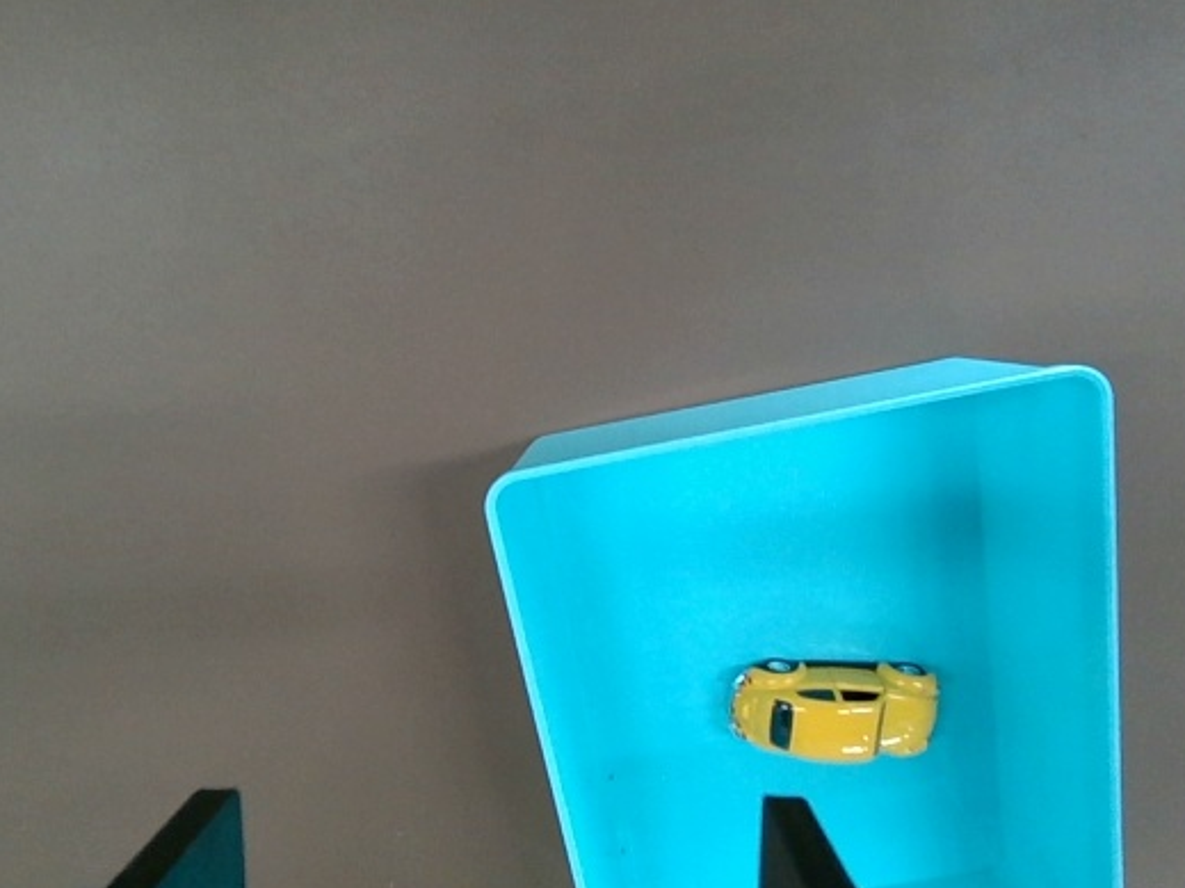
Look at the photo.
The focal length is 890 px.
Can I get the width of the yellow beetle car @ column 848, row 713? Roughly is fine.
2 inches.

